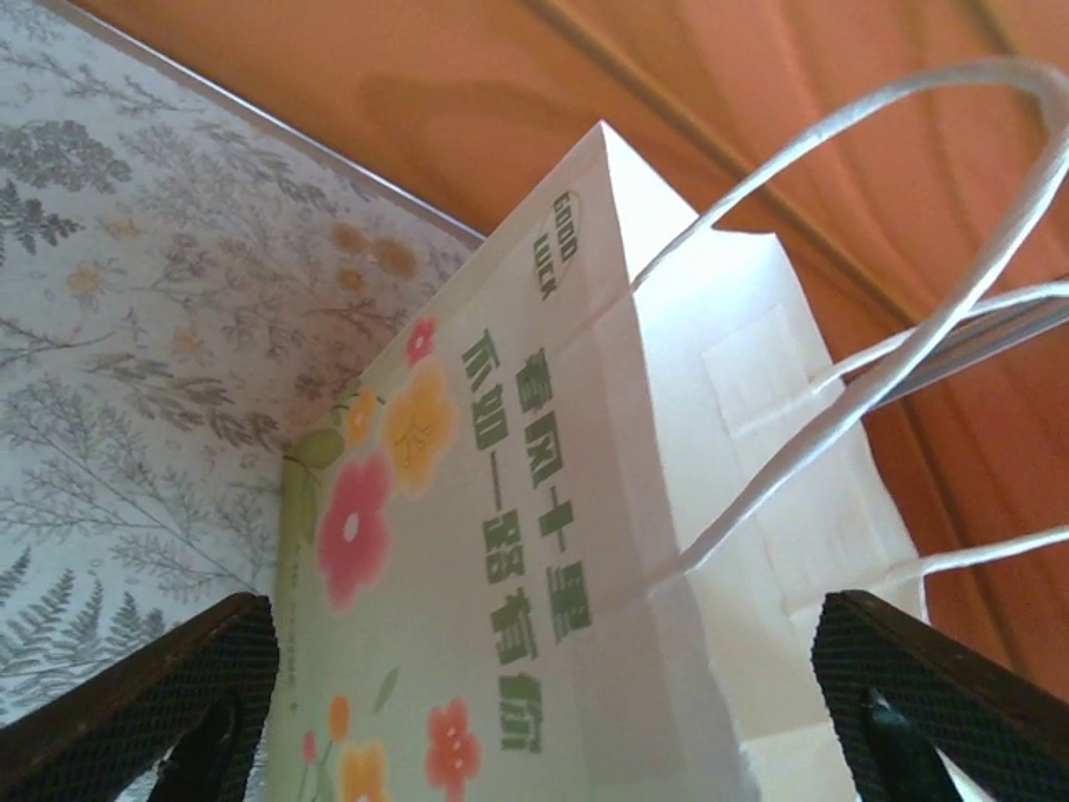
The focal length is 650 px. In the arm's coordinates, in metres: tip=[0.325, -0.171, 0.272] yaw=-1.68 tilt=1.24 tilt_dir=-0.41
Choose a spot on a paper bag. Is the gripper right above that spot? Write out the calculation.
Paper bag: at (562, 421)
Spot straight below the gripper: (105, 797)
Gap right in the image ≈ 0.039 m
Gap up in the image ≈ 0.076 m
Image right, in the arm's axes = (cos(yaw), sin(yaw)) = (cos(-1.68), sin(-1.68)) = (-0.109, -0.994)
Image up, in the arm's axes = (-sin(yaw), cos(yaw)) = (0.994, -0.109)
Move = gap right × image right + gap up × image up = 0.039 × (-0.109, -0.994) + 0.076 × (0.994, -0.109) = (0.071, -0.047) m
Target = tip + move = (0.325, -0.171) + (0.071, -0.047) = (0.396, -0.218) m
Length of the move = √(0.071² + (-0.047)²) = 0.085 m
Lined up (within 0.02 m)? 0.085 ≥ 0.02, so no
